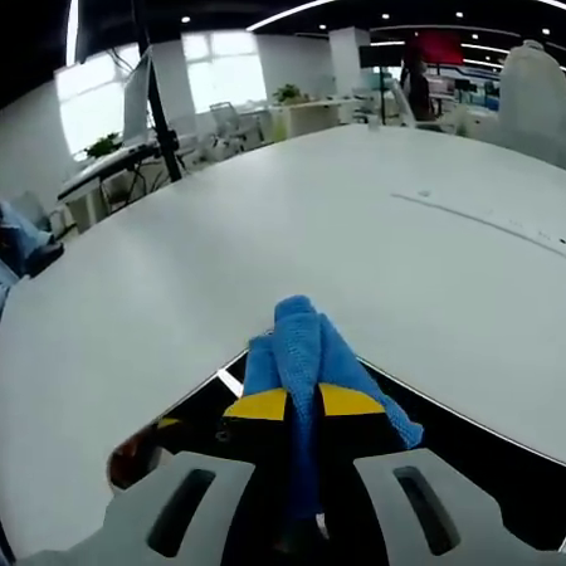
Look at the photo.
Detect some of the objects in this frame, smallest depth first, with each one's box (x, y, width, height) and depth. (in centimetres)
- white desk: [58, 141, 99, 60], 47.1 cm
- computer monitor: [122, 48, 29, 97], 49.0 cm
- office chair: [386, 78, 30, 49], 158.7 cm
- green potted plant: [86, 132, 35, 26], 191.3 cm
- computer monitor: [358, 45, 47, 23], 260.4 cm
- white desk: [272, 98, 88, 40], 339.9 cm
- green potted plant: [273, 83, 34, 21], 344.1 cm
- office chair: [210, 102, 53, 54], 363.3 cm

